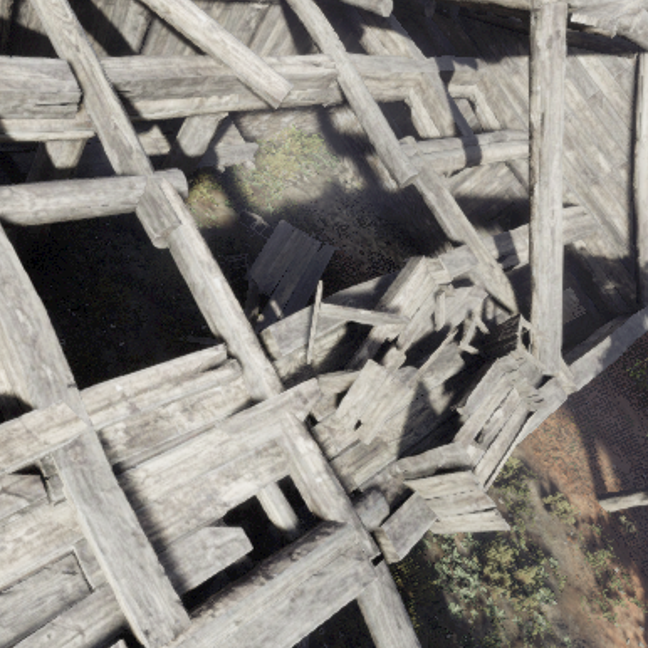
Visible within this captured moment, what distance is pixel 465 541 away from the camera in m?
10.0

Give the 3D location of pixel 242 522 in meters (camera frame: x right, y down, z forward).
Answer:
(-1.25, 2.98, 8.06)

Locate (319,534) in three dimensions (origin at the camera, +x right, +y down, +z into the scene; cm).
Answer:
(-6, 209, 539)

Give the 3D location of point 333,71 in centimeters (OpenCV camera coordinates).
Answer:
(13, -428, 904)

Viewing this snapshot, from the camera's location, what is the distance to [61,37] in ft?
20.9

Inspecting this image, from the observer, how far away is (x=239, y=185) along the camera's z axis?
1339cm

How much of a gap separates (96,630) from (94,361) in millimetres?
5474

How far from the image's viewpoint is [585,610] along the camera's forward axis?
1012cm

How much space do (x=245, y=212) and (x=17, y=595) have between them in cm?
963

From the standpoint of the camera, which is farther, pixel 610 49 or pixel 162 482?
pixel 610 49

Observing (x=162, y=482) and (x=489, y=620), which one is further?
(x=489, y=620)

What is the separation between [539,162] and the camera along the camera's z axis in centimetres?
764

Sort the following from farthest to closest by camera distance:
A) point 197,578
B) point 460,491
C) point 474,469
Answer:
1. point 474,469
2. point 460,491
3. point 197,578

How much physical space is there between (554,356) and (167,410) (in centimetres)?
600

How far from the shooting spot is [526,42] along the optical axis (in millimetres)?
11803

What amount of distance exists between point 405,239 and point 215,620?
501 inches

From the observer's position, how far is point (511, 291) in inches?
352

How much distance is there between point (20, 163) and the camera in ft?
28.3

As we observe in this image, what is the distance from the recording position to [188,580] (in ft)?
15.5

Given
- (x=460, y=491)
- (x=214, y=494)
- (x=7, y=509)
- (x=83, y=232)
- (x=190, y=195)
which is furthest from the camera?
(x=190, y=195)

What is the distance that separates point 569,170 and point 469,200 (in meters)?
2.55

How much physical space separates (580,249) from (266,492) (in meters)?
9.62

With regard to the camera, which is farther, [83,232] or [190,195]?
[190,195]
